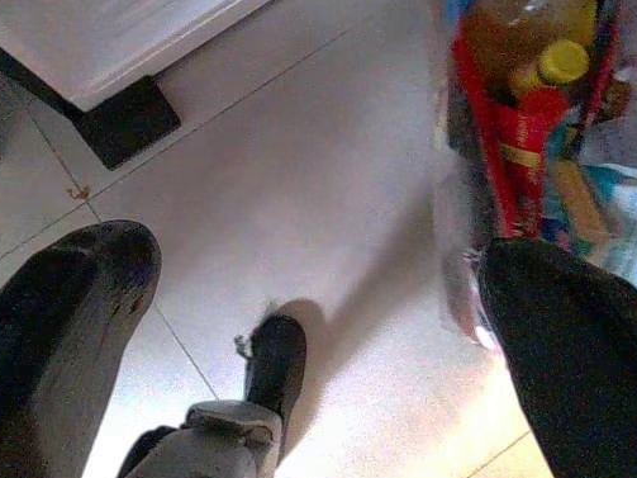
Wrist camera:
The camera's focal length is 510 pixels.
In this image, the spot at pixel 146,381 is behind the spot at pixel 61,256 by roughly 567 millimetres.
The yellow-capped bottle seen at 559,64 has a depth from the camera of 314 millimetres.
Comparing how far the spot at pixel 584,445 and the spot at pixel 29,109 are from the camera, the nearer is the spot at pixel 584,445.
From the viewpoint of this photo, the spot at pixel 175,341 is 643 millimetres away.
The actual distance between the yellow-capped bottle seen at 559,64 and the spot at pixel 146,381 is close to 564 millimetres.
